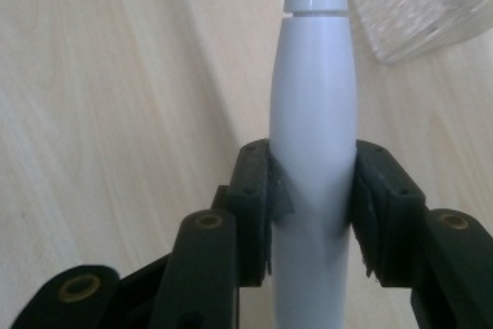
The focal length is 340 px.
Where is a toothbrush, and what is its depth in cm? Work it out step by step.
Position in the image: (314, 81)
Edges: (270, 142), (354, 145)
Size in the image = √((354 − 270)² + (145 − 142)²) = 84 px
Actual size ≈ 2.2 cm
Distance = focal length × actual size / size in the image = 340 × 2.2 / 84 = 8.9 cm
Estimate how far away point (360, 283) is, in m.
0.182
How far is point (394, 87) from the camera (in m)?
0.195
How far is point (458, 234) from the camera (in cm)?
6.4
